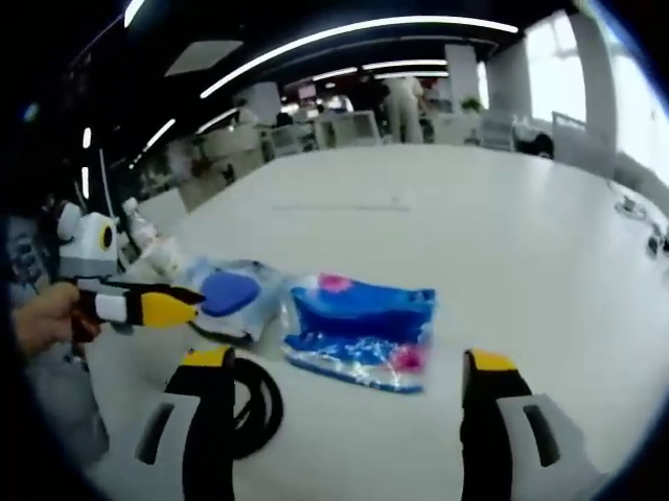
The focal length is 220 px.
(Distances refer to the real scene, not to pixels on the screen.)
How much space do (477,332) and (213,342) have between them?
0.918ft

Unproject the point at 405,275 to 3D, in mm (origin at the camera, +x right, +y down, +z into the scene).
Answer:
(68, 24, 249)

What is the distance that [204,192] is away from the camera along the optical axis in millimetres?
3747

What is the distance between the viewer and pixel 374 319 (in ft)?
0.58

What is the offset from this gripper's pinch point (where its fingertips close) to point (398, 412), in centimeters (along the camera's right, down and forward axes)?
(2.9, 6.5, 0.5)

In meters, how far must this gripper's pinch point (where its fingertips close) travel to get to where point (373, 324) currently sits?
0.05

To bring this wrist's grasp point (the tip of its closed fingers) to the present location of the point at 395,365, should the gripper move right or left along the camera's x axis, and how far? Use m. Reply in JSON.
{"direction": "right", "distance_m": 0.030}

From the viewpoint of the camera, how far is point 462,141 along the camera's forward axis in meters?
2.36

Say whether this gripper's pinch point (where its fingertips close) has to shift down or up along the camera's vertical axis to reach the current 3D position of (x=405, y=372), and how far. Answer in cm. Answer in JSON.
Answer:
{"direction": "down", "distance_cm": 4.1}

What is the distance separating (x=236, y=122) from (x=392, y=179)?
343.9 centimetres

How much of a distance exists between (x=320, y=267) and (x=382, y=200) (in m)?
0.20

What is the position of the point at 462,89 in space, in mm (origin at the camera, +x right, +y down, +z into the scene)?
(2562, -3637, 3346)

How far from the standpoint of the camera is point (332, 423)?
0.13m

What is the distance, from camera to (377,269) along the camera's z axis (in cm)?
26.5

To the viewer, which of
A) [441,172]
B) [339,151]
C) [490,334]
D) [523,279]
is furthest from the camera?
[339,151]

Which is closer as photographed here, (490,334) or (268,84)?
(490,334)

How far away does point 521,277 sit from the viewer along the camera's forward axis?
0.668 ft

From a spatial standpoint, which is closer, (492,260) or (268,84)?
(492,260)

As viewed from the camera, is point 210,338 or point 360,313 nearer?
point 360,313

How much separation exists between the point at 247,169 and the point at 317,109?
61.88 inches

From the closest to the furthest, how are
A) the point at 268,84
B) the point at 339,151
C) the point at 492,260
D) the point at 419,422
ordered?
1. the point at 419,422
2. the point at 492,260
3. the point at 339,151
4. the point at 268,84

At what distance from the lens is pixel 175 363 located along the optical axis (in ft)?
0.61

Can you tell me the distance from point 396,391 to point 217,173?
4979 mm

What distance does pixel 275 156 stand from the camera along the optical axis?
280.5 cm

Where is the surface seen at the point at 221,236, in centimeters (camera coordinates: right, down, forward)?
(-27.4, -3.9, 43.2)

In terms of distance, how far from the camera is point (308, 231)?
36.8 cm

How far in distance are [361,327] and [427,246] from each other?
15.6 cm
